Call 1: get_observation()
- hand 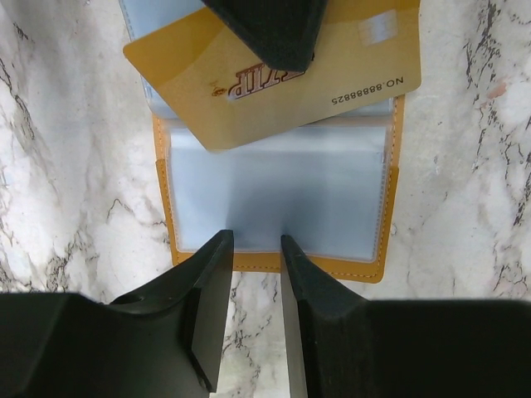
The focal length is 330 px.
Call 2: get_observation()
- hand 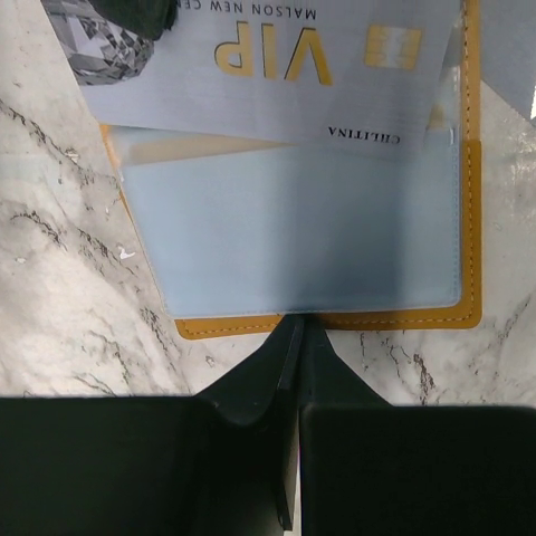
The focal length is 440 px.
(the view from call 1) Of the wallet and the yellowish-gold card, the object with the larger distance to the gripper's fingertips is the yellowish-gold card.
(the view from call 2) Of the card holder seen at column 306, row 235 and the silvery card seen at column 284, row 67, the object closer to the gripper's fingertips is the card holder.
